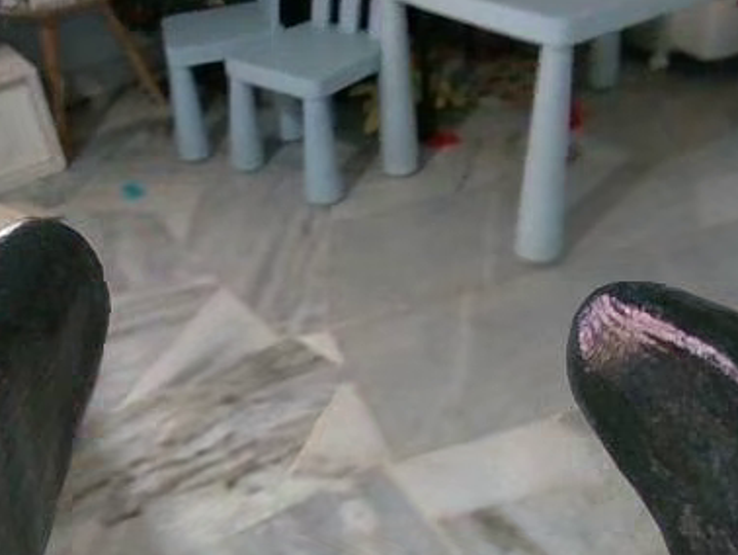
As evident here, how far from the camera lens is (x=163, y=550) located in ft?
3.430

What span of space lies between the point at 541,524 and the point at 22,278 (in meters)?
1.058

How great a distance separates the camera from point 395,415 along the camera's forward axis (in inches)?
47.77

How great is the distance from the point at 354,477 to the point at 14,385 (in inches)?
42.95

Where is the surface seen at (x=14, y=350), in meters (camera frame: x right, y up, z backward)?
(-0.033, -0.007, -0.072)

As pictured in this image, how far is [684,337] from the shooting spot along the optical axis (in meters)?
0.085

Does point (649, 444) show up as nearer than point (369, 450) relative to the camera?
Yes

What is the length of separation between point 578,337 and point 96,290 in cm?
6.2

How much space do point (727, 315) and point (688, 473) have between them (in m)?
0.017

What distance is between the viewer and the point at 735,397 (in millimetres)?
77

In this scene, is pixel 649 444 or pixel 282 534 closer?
pixel 649 444

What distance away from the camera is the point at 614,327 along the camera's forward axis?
98mm

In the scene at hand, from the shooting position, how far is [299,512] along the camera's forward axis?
1083 mm

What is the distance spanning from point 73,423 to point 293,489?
3.488 feet

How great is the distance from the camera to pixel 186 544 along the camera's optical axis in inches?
41.34

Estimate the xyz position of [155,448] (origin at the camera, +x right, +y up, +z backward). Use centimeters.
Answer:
(-32.3, -25.7, -118.5)

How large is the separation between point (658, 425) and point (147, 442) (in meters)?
1.187

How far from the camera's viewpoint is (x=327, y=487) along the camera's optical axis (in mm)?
1114

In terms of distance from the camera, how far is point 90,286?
9.4cm

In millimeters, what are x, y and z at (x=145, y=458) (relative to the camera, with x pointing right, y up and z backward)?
(-334, -268, -1169)
